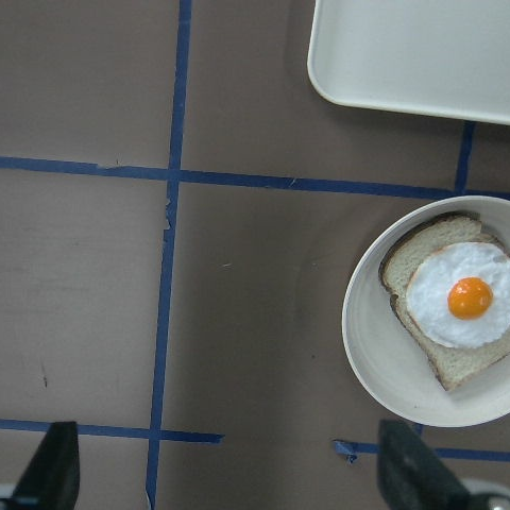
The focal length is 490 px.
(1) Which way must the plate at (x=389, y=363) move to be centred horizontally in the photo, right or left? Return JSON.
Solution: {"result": "left"}
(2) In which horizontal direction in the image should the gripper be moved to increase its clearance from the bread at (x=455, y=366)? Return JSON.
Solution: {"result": "left"}
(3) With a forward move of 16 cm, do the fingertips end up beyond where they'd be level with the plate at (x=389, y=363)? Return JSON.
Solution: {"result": false}
